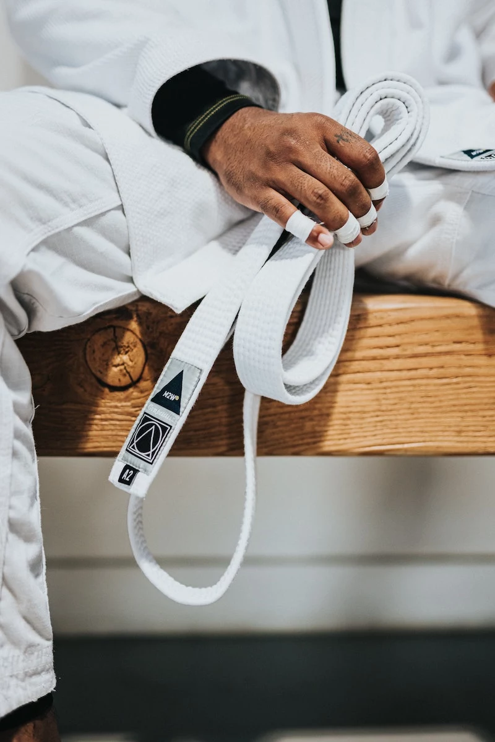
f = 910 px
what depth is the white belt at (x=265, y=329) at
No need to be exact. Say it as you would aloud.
Eighty-seven centimetres.
